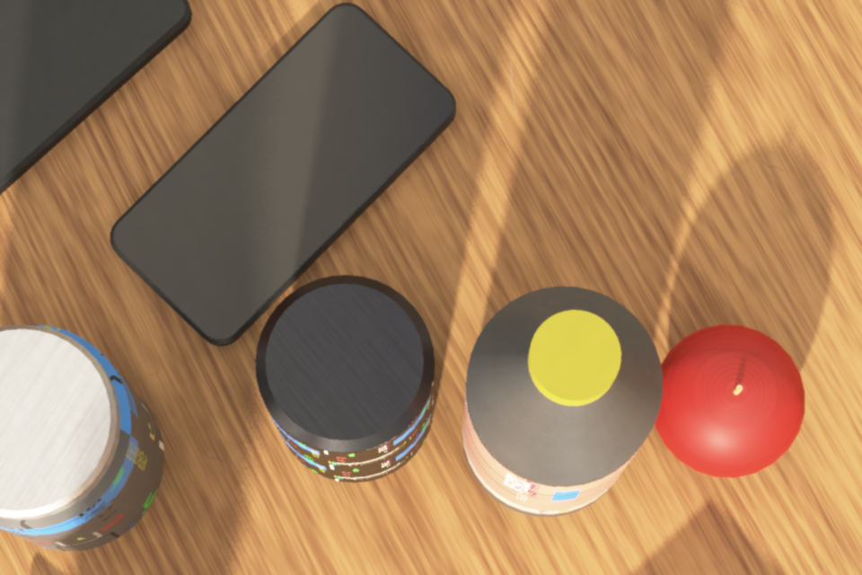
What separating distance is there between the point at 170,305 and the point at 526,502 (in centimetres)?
17.5

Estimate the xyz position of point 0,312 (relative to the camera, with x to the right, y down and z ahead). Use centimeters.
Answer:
(-18.0, 1.0, 103.6)

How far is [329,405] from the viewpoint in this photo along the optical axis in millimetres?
906

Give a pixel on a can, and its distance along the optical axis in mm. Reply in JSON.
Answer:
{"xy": [347, 377], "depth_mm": 908}

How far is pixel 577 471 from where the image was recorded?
0.866m

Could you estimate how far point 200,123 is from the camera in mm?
1050

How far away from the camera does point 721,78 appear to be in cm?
105.3

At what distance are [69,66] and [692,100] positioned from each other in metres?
0.263

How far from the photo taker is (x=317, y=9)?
3.473 feet

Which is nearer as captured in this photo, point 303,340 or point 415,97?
point 303,340

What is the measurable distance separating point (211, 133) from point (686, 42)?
20.5cm

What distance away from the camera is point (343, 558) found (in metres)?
1.018

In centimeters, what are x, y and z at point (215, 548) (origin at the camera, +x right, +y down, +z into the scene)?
(-8.9, 10.7, 101.9)

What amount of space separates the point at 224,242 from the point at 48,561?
0.491 feet

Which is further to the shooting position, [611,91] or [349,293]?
[611,91]

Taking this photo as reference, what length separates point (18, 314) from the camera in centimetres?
103.6

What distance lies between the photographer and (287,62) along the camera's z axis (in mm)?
1046

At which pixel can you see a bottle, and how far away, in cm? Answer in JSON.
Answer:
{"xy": [558, 400], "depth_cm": 81.4}

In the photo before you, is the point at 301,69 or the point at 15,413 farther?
the point at 301,69
